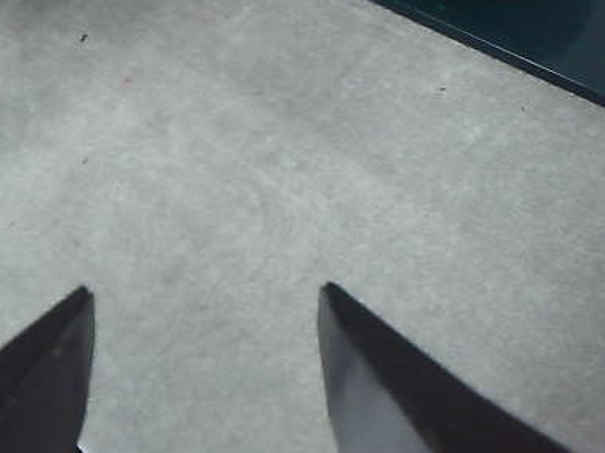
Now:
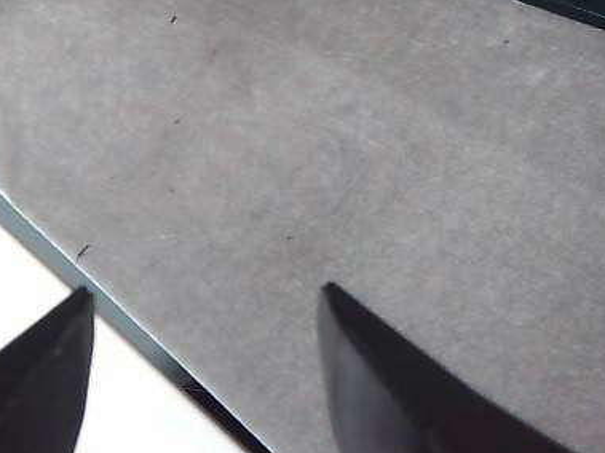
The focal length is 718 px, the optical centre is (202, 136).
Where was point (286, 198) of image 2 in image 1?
[201, 260]
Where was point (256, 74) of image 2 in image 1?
[172, 110]
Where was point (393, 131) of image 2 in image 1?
[318, 187]
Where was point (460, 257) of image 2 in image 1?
hidden
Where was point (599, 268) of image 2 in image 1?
[531, 361]
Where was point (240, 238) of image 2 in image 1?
[149, 305]
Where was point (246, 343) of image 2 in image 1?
[153, 430]
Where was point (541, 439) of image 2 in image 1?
on the gripper
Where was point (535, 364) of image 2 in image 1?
out of view
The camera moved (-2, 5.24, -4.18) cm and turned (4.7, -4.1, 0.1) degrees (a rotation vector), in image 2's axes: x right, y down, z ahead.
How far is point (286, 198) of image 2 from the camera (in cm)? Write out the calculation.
Match in image 1: (201, 260)
Lens distortion: small
Without the rotation = (201, 260) rotated by (-4.7, 4.1, -0.1) degrees = (253, 322)
Parallax in y = 322 - 198 = 124 px
Pixels from centre = 322 - 136 = 186 px
Depth = (focal length * move down - pixels from centre * move ahead) / parallax = (718 * 5.24 - 186 * (-4.18)) / 124 = (3762.32 - (-777.48)) / 124 = 4539.8 / 124 = 36.6 cm
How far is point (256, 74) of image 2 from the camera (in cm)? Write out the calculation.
Match in image 1: (172, 110)
Lens distortion: small
Without the rotation = (172, 110) rotated by (-4.7, 4.1, -0.1) degrees = (223, 169)
Parallax in y = 169 - 74 = 95 px
Pixels from centre = 169 - 136 = 33 px
Depth = (focal length * move down - pixels from centre * move ahead) / parallax = (718 * 5.24 - 33 * (-4.18)) / 95 = (3762.32 - (-137.94)) / 95 = 3900.26 / 95 = 41.1 cm
